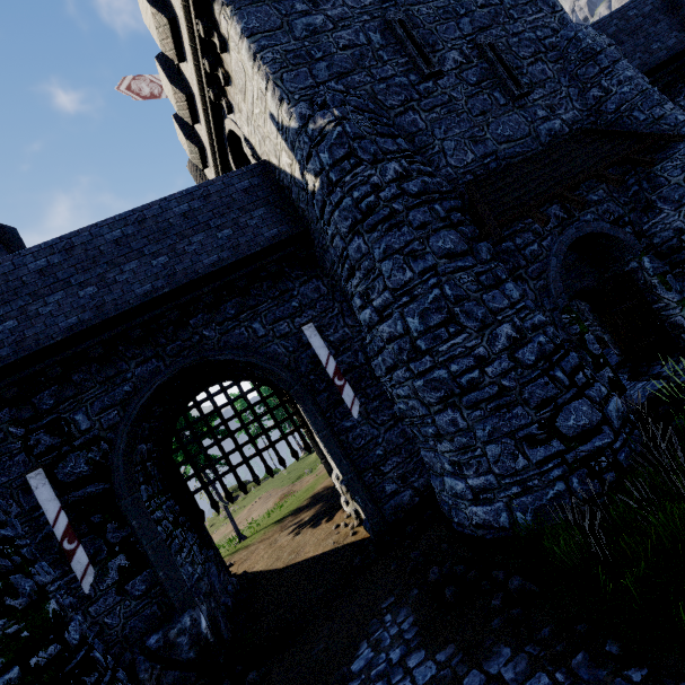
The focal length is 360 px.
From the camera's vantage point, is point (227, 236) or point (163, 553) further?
point (227, 236)

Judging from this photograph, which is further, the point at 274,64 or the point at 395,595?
the point at 274,64

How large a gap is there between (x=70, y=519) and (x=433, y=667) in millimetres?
8435

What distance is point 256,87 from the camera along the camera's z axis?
9.00 metres

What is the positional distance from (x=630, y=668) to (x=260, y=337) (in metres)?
9.14

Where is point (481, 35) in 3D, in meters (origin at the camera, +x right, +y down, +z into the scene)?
(3.77, -8.34, 9.83)

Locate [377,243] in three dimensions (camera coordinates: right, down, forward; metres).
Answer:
(0.74, -2.09, 7.61)

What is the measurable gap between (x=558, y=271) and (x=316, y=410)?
7041mm

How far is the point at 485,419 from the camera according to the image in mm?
6879

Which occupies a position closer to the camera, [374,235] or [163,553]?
[374,235]

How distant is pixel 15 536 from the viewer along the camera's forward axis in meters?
6.69

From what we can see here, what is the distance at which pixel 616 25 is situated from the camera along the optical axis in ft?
43.1

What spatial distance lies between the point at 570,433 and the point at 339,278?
679cm

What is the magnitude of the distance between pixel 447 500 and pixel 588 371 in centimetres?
414

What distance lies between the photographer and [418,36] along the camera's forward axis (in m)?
9.32

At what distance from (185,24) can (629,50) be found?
15.1 m

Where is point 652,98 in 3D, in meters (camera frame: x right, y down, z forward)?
(8.60, -6.75, 10.05)

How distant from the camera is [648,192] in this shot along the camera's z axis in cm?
972

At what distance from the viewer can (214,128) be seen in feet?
41.7

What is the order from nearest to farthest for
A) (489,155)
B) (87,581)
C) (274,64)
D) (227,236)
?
(87,581)
(274,64)
(489,155)
(227,236)

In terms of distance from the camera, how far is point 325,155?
26.0ft

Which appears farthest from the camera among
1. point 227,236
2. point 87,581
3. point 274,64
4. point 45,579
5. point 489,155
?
point 227,236

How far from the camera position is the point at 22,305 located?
874 centimetres
